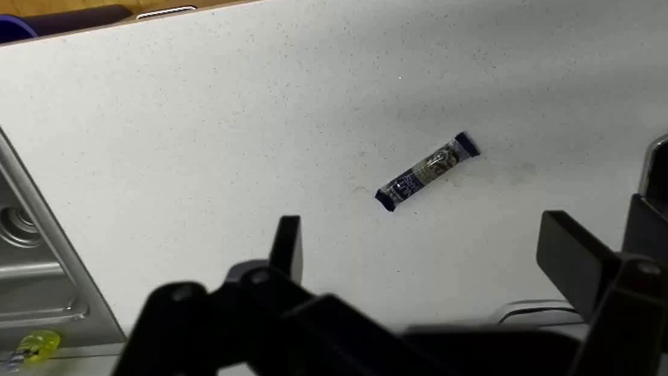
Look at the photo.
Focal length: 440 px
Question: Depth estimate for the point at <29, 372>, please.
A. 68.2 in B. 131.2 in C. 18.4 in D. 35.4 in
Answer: D

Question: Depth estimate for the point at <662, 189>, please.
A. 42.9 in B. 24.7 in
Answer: B

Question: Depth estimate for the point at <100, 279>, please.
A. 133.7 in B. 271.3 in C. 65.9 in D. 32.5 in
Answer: D

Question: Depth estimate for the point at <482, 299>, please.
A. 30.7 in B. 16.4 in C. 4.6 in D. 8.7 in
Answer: A

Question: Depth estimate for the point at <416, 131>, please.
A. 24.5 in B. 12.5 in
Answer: A

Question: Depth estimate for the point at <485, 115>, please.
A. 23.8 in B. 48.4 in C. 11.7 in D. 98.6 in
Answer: A

